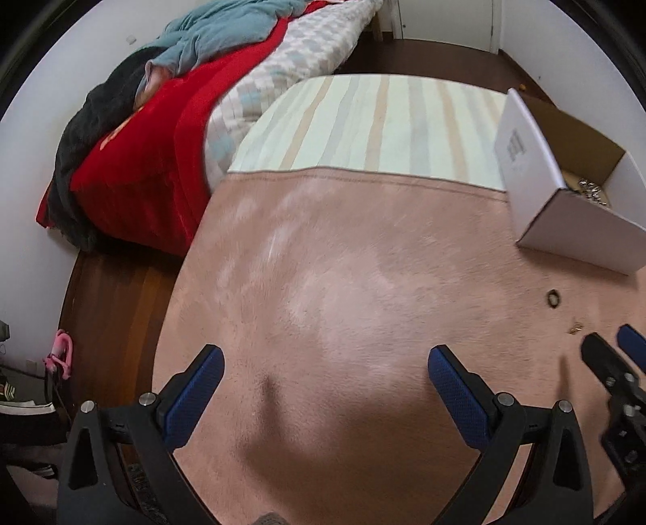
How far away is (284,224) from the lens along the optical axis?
193mm

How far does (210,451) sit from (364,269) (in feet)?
0.587

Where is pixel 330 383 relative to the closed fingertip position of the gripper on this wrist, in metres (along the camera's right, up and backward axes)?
(0.003, -0.033, -0.012)

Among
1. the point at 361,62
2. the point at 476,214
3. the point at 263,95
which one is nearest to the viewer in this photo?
the point at 476,214

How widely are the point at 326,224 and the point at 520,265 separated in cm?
15.2

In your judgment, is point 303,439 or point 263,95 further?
point 263,95

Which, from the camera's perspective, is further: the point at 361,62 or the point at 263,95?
the point at 361,62

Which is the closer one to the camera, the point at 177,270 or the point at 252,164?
the point at 252,164

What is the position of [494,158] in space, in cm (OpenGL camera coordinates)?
(16.1, 11.0, -17.6)

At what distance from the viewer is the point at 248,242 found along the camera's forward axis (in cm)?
19.5

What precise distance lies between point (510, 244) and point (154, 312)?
97.8cm

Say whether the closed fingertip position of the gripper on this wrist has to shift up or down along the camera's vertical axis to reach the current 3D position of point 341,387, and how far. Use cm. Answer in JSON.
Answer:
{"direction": "down", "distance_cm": 3.4}

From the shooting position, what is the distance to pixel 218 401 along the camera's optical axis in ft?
0.495

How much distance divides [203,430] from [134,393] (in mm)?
862

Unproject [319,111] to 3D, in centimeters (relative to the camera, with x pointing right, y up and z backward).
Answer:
(-0.7, 19.1, -24.6)

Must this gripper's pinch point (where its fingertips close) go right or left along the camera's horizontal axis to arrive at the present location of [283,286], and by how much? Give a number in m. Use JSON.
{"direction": "left", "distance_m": 0.029}

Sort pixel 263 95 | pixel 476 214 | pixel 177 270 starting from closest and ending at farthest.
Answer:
pixel 476 214 → pixel 263 95 → pixel 177 270

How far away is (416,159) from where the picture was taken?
7.56 inches

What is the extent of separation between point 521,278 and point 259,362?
7.66 inches

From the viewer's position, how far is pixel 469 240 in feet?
0.512

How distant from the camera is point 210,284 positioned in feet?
0.615

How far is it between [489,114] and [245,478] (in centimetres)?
42.5

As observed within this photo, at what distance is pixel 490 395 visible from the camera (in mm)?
66

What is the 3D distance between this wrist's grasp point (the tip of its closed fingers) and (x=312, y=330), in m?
0.028

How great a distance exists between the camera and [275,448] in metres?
0.132

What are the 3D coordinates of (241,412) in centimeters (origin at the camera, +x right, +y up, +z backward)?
(-5.8, -9.6, -14.5)

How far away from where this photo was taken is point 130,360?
692 millimetres
